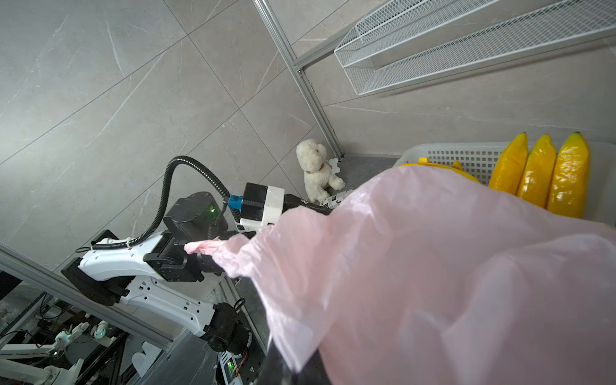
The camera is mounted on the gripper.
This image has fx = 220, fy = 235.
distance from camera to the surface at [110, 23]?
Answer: By my estimate, the surface at [110, 23] is 59.6 centimeters from the camera.
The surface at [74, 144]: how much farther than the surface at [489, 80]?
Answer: The offset in depth of the surface at [74, 144] relative to the surface at [489, 80] is 11.5 centimeters.
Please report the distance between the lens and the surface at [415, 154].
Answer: In this image, the depth of the surface at [415, 154] is roughly 58.1 centimeters.
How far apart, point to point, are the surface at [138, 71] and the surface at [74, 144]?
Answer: The distance of the surface at [138, 71] from the surface at [74, 144] is about 26.0 centimeters.
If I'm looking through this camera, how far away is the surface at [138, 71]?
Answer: The surface at [138, 71] sits 64.1 centimeters from the camera.
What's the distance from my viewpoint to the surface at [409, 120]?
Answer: The surface at [409, 120] is at a depth of 68.2 centimeters.
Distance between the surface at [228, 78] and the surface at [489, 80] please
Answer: The surface at [489, 80] lies at a distance from the surface at [228, 78] of about 74.7 centimeters.
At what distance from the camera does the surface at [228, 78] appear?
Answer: Relative to the camera, the surface at [228, 78] sits at a depth of 77.0 centimeters.
